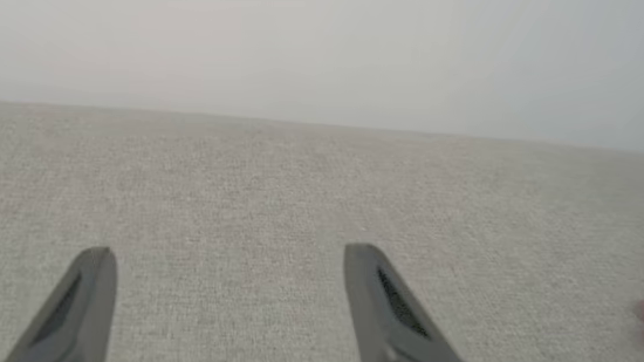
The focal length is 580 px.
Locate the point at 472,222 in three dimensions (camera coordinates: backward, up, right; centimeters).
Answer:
(-35.5, -2.3, 8.8)

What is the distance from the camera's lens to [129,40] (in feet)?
1.857

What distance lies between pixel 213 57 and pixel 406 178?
29.7cm

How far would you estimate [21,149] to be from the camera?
35.0 centimetres

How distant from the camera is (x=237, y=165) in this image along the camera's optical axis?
36.7 centimetres

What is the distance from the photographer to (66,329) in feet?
0.252

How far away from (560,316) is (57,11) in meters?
0.504

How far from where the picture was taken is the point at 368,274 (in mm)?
97

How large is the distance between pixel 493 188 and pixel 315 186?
125 mm

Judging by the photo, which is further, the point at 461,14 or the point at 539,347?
the point at 461,14

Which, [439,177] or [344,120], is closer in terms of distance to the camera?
[439,177]

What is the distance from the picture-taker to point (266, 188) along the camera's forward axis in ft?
1.140

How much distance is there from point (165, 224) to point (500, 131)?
0.533 metres

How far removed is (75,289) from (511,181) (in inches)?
14.61

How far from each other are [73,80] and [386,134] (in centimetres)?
33.9

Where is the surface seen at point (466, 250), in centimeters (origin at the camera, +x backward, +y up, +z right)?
(-32.8, -3.7, 7.8)

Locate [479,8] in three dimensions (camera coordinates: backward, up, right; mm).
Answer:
(-641, 188, 169)

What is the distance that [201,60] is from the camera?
23.43 inches

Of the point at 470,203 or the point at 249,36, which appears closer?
the point at 470,203

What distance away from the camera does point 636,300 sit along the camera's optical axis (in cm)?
31.9

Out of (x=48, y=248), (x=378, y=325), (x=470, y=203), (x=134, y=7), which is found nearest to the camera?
(x=378, y=325)

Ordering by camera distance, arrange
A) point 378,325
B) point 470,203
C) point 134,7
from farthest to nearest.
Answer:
point 134,7 → point 470,203 → point 378,325

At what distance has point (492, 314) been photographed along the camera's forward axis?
28.7cm
